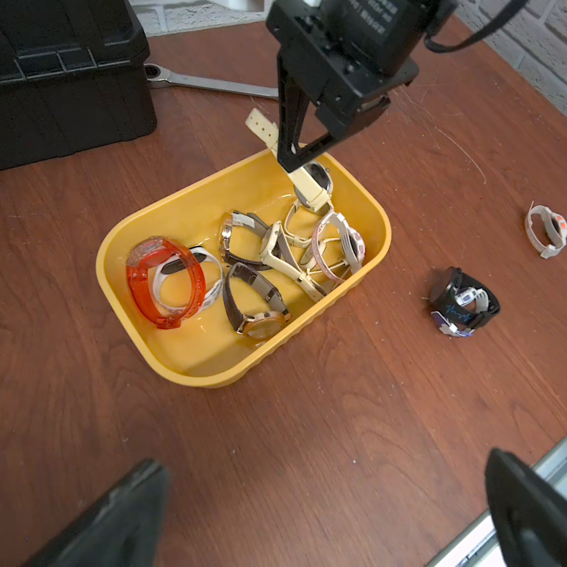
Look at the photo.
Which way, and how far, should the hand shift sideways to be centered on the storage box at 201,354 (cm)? 11.9 cm left
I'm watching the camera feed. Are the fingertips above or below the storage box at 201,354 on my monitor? below
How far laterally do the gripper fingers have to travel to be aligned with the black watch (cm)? 13.1 cm right
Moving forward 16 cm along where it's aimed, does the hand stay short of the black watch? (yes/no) yes
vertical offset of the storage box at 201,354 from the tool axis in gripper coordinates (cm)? 11.6 cm down
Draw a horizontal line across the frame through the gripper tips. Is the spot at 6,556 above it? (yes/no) no
